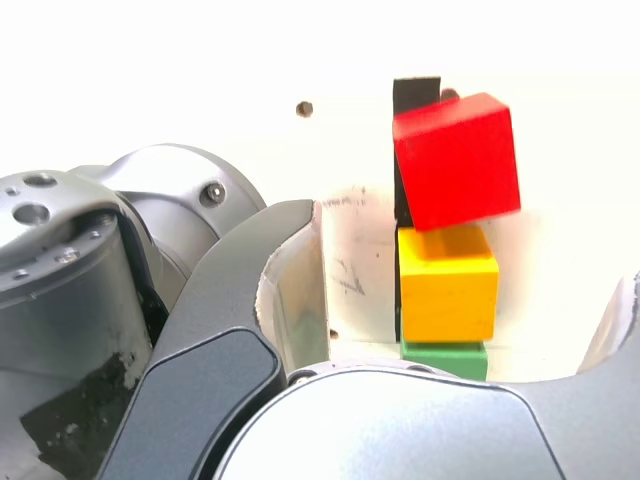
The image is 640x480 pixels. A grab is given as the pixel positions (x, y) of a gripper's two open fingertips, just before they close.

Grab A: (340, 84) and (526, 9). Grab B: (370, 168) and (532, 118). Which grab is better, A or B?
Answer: B

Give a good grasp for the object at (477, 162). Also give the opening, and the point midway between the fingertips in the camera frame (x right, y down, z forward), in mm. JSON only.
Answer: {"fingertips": [[377, 171], [525, 133]], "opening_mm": 63, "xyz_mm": [57, -38, 169]}

